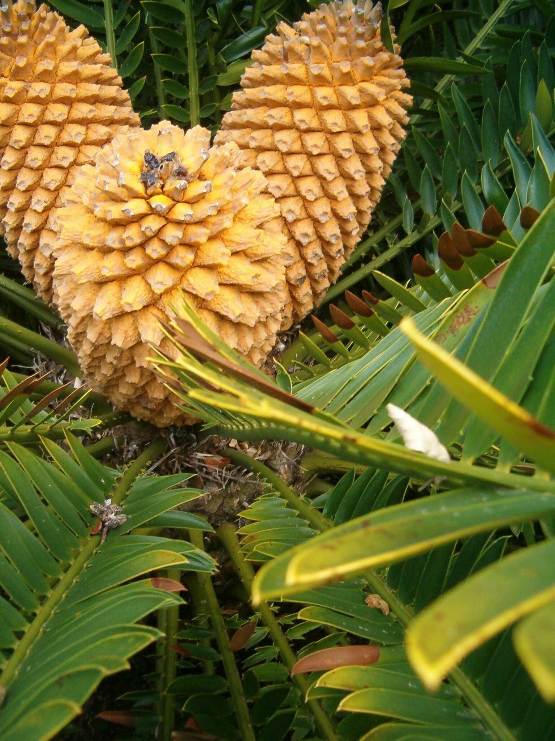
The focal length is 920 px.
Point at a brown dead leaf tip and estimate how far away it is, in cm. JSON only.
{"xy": [337, 658], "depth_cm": 98.8}
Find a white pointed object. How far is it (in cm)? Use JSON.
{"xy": [417, 435], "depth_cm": 80.6}
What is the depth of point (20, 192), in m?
1.432
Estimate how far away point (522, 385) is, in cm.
86.6
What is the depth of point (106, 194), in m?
1.273
